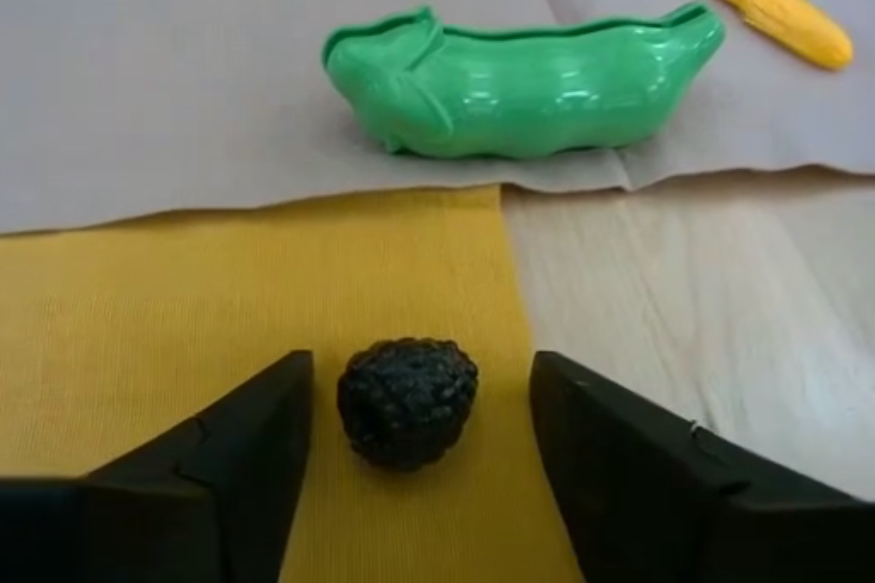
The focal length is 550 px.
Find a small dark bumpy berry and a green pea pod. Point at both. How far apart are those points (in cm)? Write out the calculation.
Small dark bumpy berry: at (408, 401), depth ≈ 9.4 cm
Green pea pod: at (524, 80), depth ≈ 12.3 cm
Gap across the image ≈ 7.1 cm
Depth gap = 12.3 - 9.4 = 2.9 cm
Straight-line distance = √(gap across the image² + depth gap²) = √(7.1² + 2.9²) = 7.7 cm
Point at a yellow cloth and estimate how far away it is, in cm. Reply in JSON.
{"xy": [74, 345], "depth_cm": 11.0}
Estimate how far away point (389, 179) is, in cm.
13.3
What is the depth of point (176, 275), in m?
0.119
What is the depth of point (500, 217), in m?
0.133
